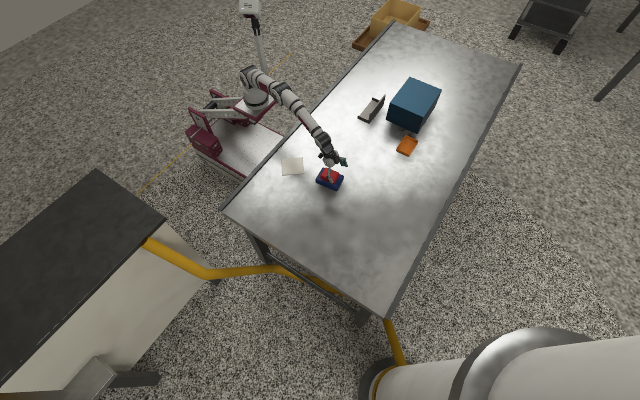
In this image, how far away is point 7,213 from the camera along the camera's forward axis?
8.816 ft

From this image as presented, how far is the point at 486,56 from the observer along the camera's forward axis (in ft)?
7.673

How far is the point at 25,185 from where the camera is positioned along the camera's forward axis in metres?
2.826

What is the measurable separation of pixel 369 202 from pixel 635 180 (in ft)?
9.040

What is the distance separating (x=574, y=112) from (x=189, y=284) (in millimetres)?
3912

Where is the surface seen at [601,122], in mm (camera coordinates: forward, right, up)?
(3130, 2815, 775)

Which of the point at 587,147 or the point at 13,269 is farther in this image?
the point at 587,147

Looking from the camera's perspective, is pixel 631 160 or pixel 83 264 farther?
pixel 631 160

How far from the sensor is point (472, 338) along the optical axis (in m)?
2.171

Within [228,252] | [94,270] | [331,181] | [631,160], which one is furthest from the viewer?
[631,160]

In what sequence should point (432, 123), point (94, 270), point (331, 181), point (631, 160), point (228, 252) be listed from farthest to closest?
1. point (631, 160)
2. point (228, 252)
3. point (432, 123)
4. point (331, 181)
5. point (94, 270)

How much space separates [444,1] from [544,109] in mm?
2096

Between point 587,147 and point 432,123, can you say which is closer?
point 432,123

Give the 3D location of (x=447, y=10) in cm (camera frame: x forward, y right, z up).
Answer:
(410.6, 167.2, 248.5)

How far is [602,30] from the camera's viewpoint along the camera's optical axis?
12.681 feet

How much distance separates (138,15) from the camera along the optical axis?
4115mm

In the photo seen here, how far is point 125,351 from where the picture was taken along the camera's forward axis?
1762mm

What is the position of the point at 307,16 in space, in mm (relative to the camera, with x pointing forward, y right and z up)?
(4069, -162, 2385)

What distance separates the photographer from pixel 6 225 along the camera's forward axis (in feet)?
8.632

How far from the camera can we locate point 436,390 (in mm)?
853

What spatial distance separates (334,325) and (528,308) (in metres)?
1.411

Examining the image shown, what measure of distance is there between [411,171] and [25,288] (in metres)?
1.930

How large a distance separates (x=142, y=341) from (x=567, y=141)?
389.1cm
